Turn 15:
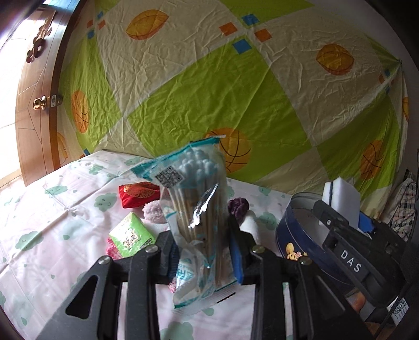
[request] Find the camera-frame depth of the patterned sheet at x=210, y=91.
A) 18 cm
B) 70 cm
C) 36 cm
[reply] C) 36 cm
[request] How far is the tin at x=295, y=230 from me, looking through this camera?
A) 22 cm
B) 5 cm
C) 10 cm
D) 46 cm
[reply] A) 22 cm
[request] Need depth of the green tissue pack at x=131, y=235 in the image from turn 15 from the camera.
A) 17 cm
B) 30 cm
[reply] A) 17 cm
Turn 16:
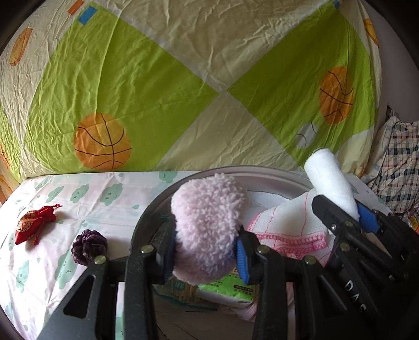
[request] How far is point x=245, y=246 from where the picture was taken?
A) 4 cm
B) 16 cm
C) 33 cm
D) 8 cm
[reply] D) 8 cm
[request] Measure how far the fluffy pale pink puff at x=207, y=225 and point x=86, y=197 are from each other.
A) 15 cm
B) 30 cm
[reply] B) 30 cm
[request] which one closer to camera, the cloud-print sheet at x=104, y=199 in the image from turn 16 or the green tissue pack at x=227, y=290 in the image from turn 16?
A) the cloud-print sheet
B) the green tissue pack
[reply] B) the green tissue pack
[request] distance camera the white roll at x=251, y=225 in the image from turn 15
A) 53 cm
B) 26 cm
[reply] B) 26 cm
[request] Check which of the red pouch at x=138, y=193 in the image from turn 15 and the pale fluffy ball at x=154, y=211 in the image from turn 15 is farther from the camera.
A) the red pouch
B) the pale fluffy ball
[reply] A) the red pouch
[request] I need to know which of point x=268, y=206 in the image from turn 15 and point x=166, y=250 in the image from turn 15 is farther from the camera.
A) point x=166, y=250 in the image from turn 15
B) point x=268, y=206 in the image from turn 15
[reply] B) point x=268, y=206 in the image from turn 15
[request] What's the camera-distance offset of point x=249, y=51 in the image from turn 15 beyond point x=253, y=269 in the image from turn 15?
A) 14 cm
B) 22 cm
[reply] B) 22 cm
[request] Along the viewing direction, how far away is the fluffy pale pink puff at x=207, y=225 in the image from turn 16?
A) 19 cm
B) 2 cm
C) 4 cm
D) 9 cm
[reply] D) 9 cm
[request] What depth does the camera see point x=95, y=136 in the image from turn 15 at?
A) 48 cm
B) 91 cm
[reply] A) 48 cm
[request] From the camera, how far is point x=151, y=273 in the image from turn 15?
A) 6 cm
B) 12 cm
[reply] A) 6 cm
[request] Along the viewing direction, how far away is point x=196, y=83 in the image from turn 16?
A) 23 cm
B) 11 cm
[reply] A) 23 cm
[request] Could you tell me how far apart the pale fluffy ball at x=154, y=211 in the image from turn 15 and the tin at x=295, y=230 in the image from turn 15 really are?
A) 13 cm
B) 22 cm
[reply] B) 22 cm
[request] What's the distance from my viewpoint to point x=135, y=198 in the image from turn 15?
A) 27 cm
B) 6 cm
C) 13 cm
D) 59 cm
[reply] A) 27 cm
